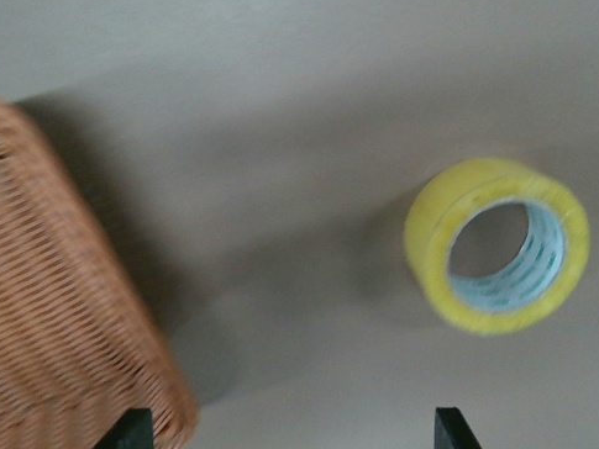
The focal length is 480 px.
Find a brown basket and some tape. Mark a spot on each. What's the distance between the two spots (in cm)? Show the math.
Brown basket: at (45, 343), depth ≈ 33.9 cm
Tape: at (500, 302), depth ≈ 33.7 cm
Offset in the image plane ≈ 32.5 cm
Depth offset = 33.9 − 33.7 = 0.2 cm
Straight-line distance = √(offset in the image plane² + depth offset²) = √(32.5² + 0.2²) = 32.5 cm
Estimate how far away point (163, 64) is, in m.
0.283
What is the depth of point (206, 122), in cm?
29.8
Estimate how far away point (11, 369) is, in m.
0.345
